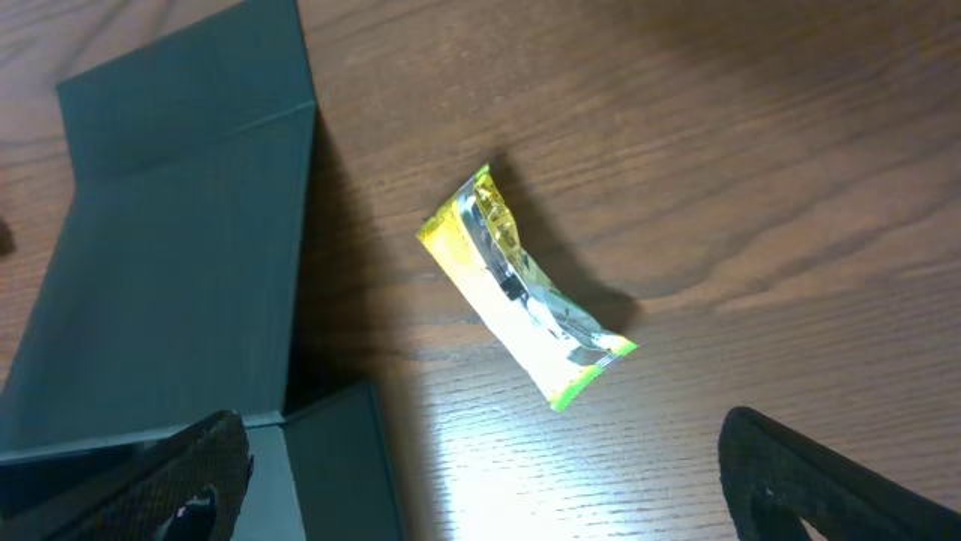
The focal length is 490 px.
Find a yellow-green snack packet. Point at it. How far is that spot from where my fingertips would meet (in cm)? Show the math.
Where the fingertips would meet: pixel (474, 447), depth ≈ 9.5 cm
Yellow-green snack packet: pixel (556, 338), depth ≈ 22.2 cm
Forward = object depth - fingertip depth = 22.2 - 9.5 = 12.7 cm
Right of the fingertips ≈ 3.7 cm
Down from the fingertips ≈ -0.3 cm
Distance = √(forward² + right² + down²) = √(12.7² + 3.7² + (-0.3)²) = 13.2 cm
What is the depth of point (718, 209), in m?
0.233
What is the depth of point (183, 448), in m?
0.076
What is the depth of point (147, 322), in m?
0.264
